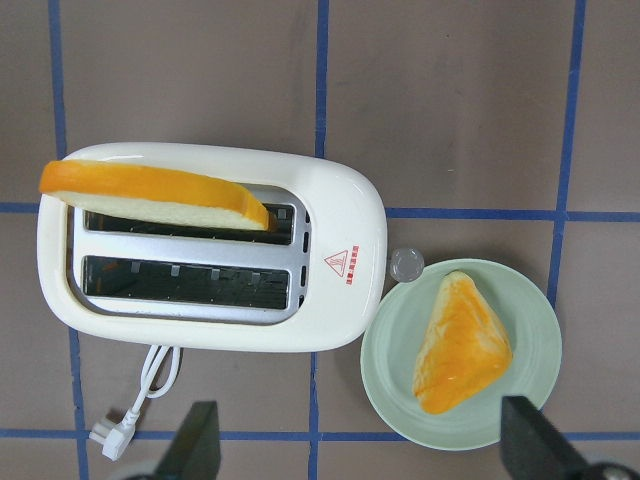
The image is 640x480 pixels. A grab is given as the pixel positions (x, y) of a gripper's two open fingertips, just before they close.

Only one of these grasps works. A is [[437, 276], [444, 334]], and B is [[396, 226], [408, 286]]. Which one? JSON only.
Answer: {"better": "B", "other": "misses"}

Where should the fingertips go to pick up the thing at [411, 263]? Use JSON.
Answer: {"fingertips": [[376, 278], [423, 236]]}

